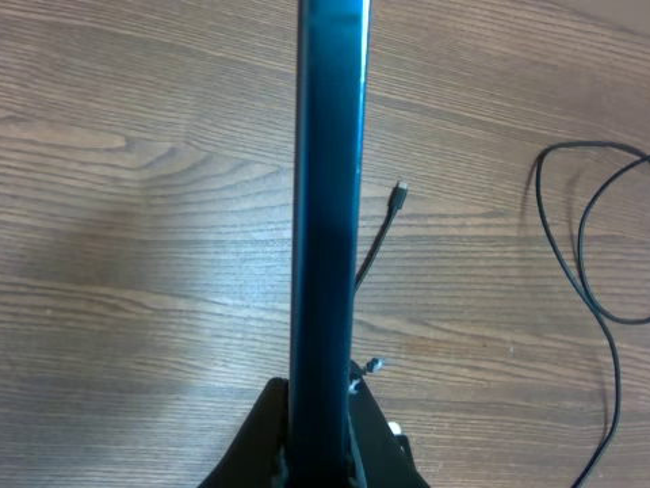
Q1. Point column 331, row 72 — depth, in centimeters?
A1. 5.9 cm.

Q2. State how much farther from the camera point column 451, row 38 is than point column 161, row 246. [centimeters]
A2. Looks like 11.5 cm.

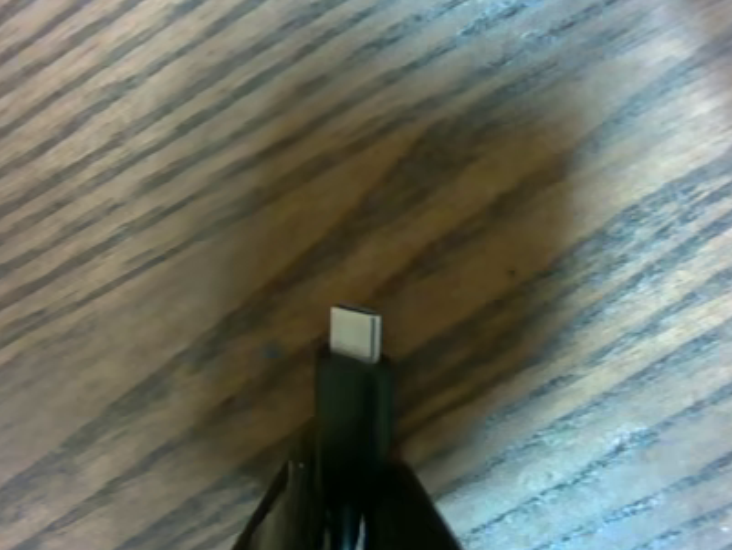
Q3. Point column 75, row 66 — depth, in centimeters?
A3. 8.6 cm.

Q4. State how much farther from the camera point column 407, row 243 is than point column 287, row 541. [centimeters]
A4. Looks like 2.1 cm.

